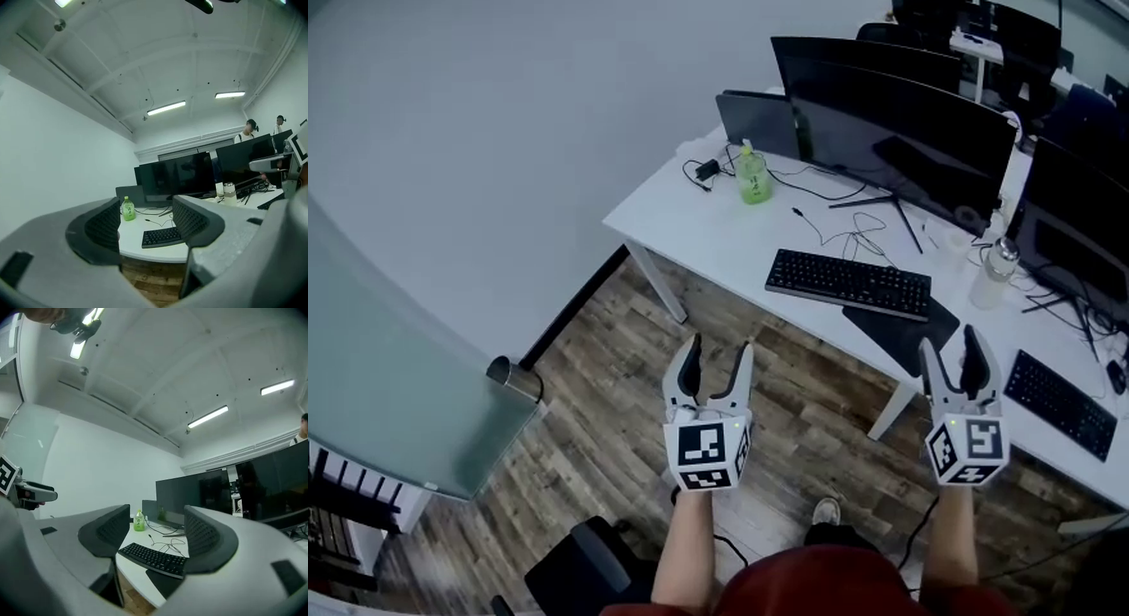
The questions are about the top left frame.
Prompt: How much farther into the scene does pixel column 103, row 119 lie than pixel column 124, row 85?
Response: 0.4 m

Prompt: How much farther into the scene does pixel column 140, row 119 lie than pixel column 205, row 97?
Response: 0.9 m

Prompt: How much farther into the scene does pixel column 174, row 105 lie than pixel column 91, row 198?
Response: 1.1 m

